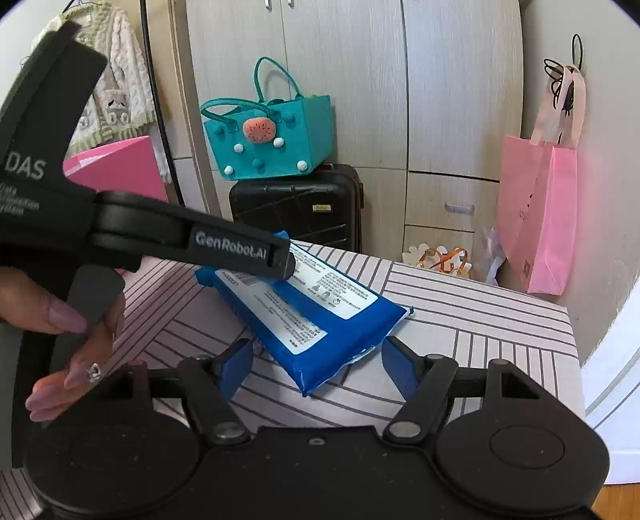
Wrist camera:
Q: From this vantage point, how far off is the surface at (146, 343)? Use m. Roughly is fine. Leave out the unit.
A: 0.18
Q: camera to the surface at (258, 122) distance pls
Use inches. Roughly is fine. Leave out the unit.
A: 26
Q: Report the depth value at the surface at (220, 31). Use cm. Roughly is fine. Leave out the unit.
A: 69
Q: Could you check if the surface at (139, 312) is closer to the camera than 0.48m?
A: yep
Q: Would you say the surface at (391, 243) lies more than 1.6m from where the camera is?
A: nope
